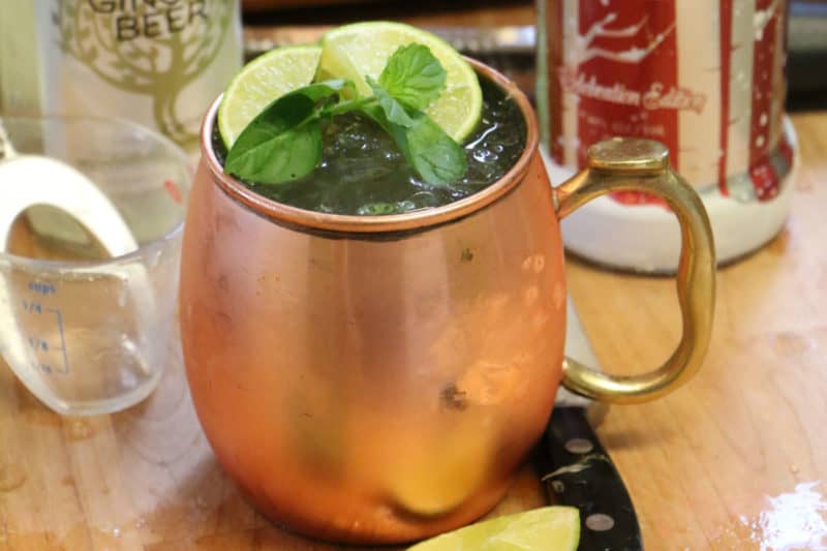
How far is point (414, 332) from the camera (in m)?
0.465
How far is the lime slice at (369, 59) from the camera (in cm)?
48.1
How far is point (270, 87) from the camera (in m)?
0.480
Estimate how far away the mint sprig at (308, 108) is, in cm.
45.8
